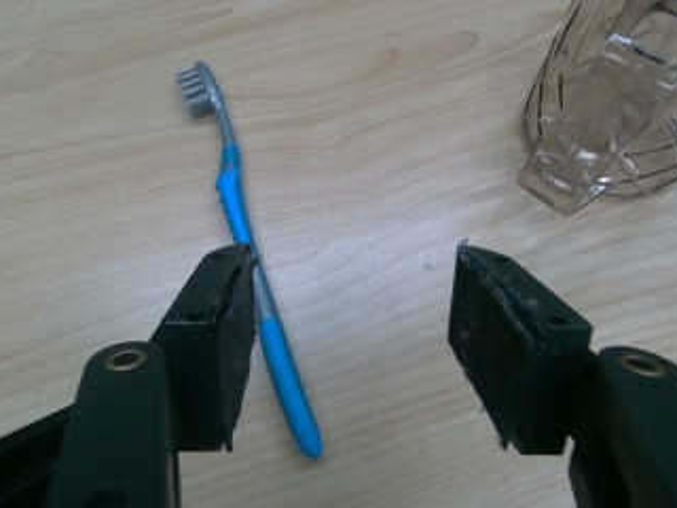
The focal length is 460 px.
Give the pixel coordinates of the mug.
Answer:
[642,85]

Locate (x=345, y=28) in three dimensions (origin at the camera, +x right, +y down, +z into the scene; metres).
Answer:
(0.004, -0.118, 0.240)

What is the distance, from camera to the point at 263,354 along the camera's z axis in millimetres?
169

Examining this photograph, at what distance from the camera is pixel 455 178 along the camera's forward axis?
202 millimetres

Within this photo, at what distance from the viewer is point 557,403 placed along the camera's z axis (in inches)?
3.00

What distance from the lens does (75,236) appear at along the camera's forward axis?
0.616 ft

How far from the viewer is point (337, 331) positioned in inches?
6.80

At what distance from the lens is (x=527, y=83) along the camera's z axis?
0.737ft

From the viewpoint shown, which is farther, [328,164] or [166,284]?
[328,164]

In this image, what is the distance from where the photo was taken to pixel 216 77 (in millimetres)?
226

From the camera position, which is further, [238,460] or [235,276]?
[238,460]

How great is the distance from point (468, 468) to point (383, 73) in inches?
6.98

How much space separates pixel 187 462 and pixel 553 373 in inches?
4.99

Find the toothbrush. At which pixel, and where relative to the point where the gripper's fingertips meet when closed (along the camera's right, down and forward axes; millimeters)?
(231,191), offset (-46, -33, 74)

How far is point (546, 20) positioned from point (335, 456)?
0.235m

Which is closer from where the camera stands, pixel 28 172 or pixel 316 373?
pixel 316 373

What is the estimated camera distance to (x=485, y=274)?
3.64 inches

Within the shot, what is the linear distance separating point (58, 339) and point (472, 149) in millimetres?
189

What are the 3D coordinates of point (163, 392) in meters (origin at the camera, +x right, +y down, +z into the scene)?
(-0.024, 0.019, 0.061)
